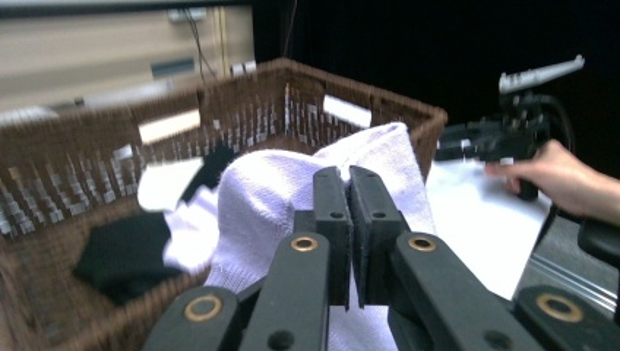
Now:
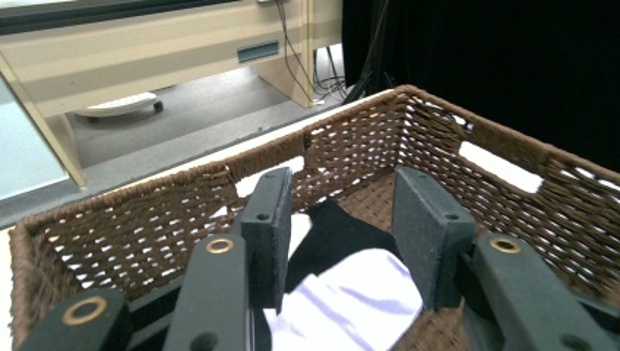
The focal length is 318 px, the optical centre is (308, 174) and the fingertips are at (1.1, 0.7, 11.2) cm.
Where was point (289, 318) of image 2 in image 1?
[186, 219]
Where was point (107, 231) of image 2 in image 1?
[18, 160]
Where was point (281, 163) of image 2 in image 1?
[178, 112]
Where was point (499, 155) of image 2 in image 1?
[345, 101]
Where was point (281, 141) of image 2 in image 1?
[176, 93]
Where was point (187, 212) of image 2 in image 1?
[95, 150]
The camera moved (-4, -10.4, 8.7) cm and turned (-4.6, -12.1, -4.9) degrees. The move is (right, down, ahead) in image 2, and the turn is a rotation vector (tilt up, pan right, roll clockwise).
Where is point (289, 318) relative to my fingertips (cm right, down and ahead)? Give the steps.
Same point in image 1: (186, 219)
Lens distortion: small
Corrected for the turn = (186, 219) rotated by (4.6, 12.1, 4.9) degrees = (257, 184)
Parallax in y = 184 − 318 = -134 px
Pixels from centre = 184 − 174 = 10 px
Depth = (focal length × move down − pixels from centre × move ahead) ÷ parallax = (318 × (-10.4) − 10 × 8.7) ÷ (-134) = (-3307.2 − 87) ÷ (-134) = -3394.2 ÷ (-134) = 25.3 cm
Right of the camera = (x − centre x) × depth ÷ focal length = (289 − 308) × 25.3 ÷ 318 = -1.5 cm
Down from the camera = (y − centre y) × depth ÷ focal length = (318 − 174) × 25.3 ÷ 318 = 11.5 cm
Offset = (right, down, depth) − fingertips = (-1.5, 11.5, 25.3) − (1.1, 0.7, 11.2) = (-2.6, 10.8, 14.1) cm
Would closing now pinch that exact spot? no
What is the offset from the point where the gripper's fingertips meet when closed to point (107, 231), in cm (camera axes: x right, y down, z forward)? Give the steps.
Same point in image 1: (18, 160)
Lens distortion: small
Corrected for the turn = (18, 160) rotated by (4.6, 12.1, 4.9) degrees = (123, 119)
Parallax in y = 119 − 231 = -112 px
Pixels from centre = 119 − 174 = -55 px
Depth = (focal length × move down − pixels from centre × move ahead) ÷ parallax = (318 × (-10.4) − (-55) × 8.7) ÷ (-112) = (-3307.2 − (-478.5)) ÷ (-112) = -2828.7 ÷ (-112) = 25.3 cm
Right of the camera ≈ -16.2 cm
Down from the camera ≈ 4.6 cm
Offset = (right, down, depth) − fingertips = (-16.2, 4.6, 25.3) − (1.1, 0.7, 11.2) = (-17.3, 3.9, 14.1) cm
Would closing now pinch that exact spot? no
